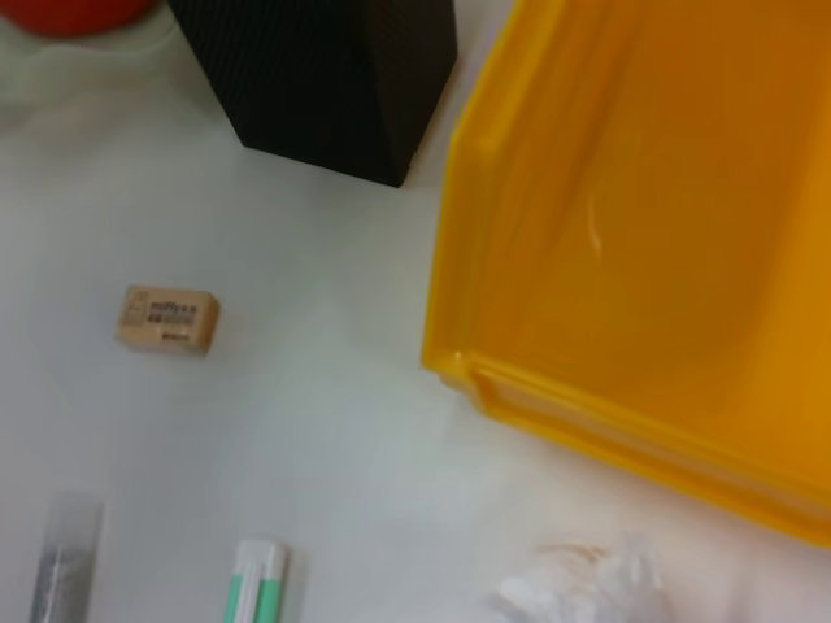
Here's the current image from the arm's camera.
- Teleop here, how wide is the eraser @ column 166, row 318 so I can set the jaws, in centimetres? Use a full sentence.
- To fit around the eraser @ column 166, row 318, the fingers should spread 2.3 centimetres.
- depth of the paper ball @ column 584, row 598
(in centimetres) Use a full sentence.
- The range from the camera to the paper ball @ column 584, row 598 is 23.9 centimetres.
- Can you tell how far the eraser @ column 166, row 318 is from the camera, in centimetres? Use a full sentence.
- The distance from the camera to the eraser @ column 166, row 318 is 28.3 centimetres.
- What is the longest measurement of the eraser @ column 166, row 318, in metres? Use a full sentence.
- The object referred to as the eraser @ column 166, row 318 is roughly 0.033 metres long.
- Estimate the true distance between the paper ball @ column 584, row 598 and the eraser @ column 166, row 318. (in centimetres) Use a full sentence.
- The paper ball @ column 584, row 598 and the eraser @ column 166, row 318 are 17.0 centimetres apart.
